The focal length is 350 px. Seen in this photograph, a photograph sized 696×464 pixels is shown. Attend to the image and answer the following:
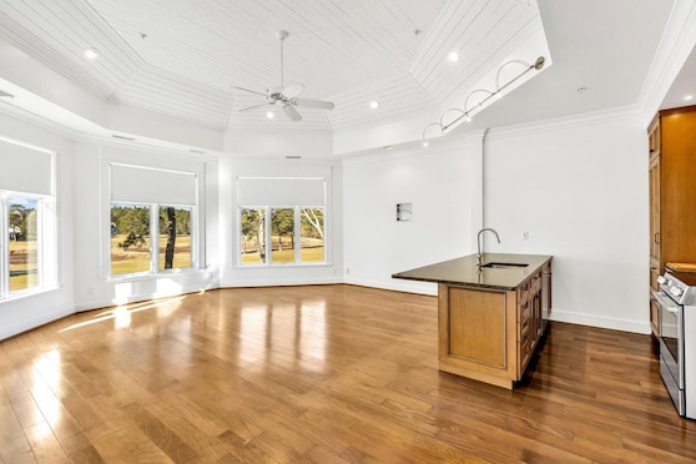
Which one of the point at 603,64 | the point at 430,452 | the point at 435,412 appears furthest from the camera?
the point at 603,64

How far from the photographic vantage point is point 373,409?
265 cm

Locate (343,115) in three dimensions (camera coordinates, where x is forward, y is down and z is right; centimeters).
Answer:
(647, -222, -9)

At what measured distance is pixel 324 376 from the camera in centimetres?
323

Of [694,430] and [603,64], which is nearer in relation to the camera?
[694,430]

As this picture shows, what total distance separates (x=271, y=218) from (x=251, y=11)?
4680 millimetres

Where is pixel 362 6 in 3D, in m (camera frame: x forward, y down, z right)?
(3.49, -2.33, 0.15)

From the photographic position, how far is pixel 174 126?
600 cm

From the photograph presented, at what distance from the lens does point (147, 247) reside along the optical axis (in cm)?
652

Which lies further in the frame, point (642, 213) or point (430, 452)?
point (642, 213)

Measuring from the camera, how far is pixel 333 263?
309 inches

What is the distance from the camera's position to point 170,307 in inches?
232

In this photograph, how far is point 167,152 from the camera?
6585 mm

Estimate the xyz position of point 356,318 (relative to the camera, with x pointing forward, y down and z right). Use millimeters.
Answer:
(5106, 1258, 116)

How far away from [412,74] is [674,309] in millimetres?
4009

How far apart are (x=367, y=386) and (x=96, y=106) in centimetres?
526

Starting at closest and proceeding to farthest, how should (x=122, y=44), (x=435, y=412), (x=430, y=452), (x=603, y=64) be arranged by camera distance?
(x=430, y=452) < (x=435, y=412) < (x=603, y=64) < (x=122, y=44)

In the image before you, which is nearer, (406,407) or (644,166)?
(406,407)

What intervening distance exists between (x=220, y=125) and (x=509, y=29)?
521cm

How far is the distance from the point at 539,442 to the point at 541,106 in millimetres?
3713

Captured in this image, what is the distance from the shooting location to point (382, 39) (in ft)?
13.6

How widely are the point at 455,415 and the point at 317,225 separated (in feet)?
18.7

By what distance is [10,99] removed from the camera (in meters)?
3.91
